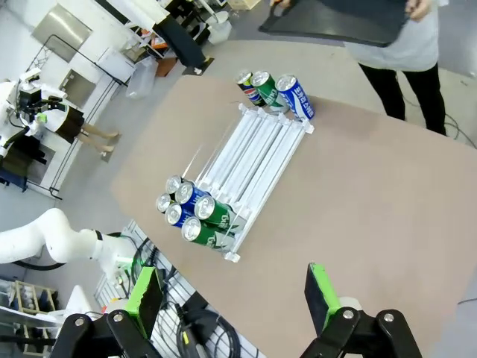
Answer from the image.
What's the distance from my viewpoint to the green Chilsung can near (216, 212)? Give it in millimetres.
That's 551mm.
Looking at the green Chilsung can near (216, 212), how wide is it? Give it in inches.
roughly 2.0in
